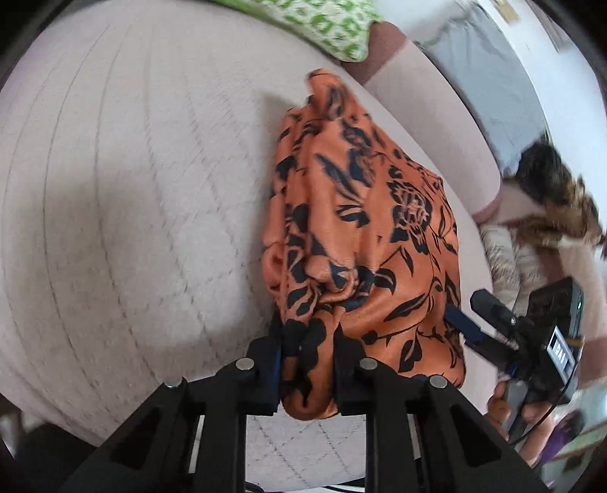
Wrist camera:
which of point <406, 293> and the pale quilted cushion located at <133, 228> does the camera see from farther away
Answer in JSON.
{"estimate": "point <406, 293>"}
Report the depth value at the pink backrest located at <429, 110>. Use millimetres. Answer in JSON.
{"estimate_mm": 503}
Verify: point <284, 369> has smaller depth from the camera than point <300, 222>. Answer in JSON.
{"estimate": true}
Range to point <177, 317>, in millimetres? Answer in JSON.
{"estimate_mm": 90}
